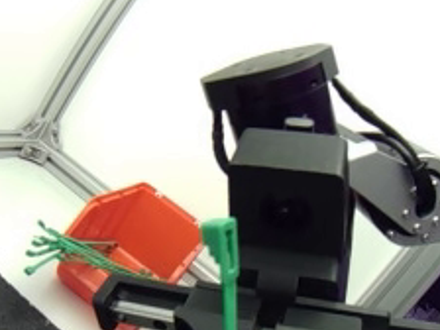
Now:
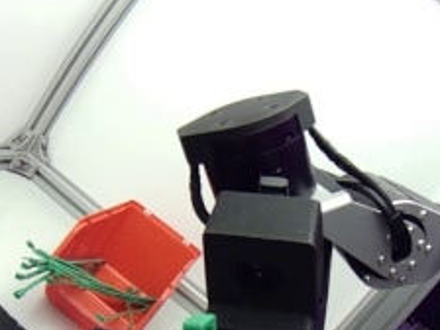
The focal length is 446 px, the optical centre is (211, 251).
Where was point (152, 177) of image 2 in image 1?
[163, 163]
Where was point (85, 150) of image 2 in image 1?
[95, 136]
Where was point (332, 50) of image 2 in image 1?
[340, 30]
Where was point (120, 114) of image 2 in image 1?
[130, 99]
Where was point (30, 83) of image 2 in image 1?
[40, 70]
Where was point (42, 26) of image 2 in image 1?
[50, 13]
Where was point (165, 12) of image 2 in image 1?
out of view
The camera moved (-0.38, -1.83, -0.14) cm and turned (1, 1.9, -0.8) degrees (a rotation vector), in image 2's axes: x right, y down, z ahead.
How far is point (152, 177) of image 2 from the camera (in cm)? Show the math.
Same point in image 1: (163, 163)
Lens distortion: small
Without the rotation = (163, 163) rotated by (-1, -1.9, 0.8) degrees = (149, 170)
Parallax in y = 170 - 177 = -7 px, too small to triangulate
Depth by eye ≈ 82.2 cm
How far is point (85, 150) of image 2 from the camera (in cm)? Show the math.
Same point in image 1: (95, 136)
Lens distortion: too large to triangulate
Depth by eye ≈ 83.9 cm
